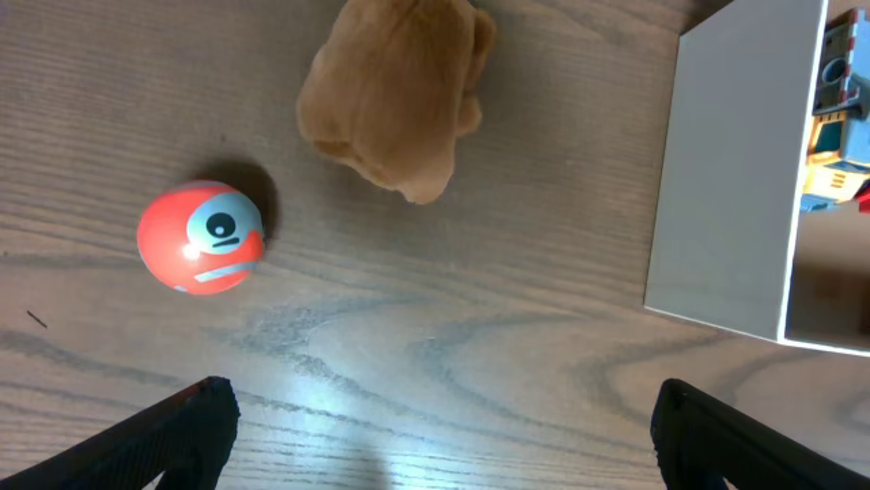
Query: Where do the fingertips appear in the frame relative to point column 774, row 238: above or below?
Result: below
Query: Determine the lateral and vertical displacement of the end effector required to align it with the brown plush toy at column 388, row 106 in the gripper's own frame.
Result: left: 2.3 cm; up: 4.0 cm
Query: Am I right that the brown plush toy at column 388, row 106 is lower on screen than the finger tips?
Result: no
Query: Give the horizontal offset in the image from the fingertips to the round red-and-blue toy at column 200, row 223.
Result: left: 11.2 cm
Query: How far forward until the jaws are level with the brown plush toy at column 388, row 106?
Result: about 13.7 cm
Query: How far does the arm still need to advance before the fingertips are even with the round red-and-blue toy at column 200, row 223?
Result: about 11.9 cm
